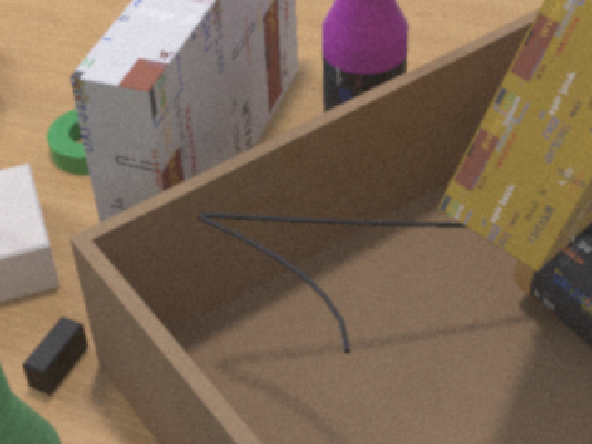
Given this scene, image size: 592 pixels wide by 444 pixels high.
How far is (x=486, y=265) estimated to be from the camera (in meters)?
0.780

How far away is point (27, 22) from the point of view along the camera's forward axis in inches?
40.58

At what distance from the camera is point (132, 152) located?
2.305 ft

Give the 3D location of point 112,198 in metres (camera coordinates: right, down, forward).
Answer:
(-0.126, -0.016, 0.741)

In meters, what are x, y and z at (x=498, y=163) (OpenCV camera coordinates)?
(0.102, -0.030, 0.551)

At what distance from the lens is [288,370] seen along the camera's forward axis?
0.718 meters

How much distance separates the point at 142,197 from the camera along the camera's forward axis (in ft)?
2.394

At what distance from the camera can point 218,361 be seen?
725 mm

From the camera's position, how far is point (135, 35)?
2.309 feet

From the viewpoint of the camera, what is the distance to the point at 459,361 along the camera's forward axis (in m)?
0.719
